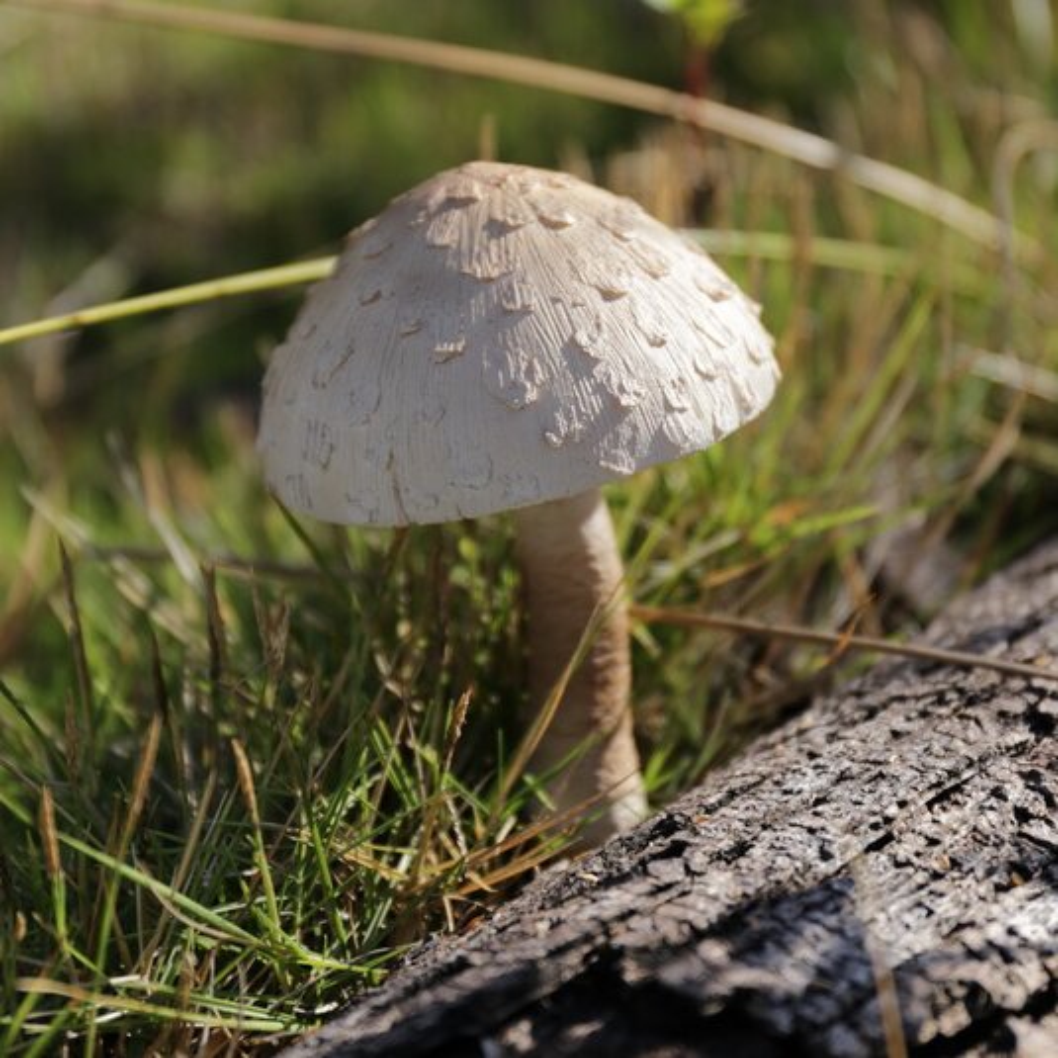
(1) What's the range from the camera to the mushroom stem?
Solution: 0.37 m
(2) From the camera, how far is pixel 477,461?
Solution: 0.31 m
(3) Please compute the straight-line distance between pixel 317,653 and the mushroom stem @ 606,667.
Solution: 0.05 m
(4) Camera-to-pixel 1053,637 range?
Solution: 0.36 m
(5) camera distance: pixel 240,873 less than pixel 317,653?
Solution: Yes
(6) dist pixel 240,873 to pixel 477,461?
Solution: 0.08 m
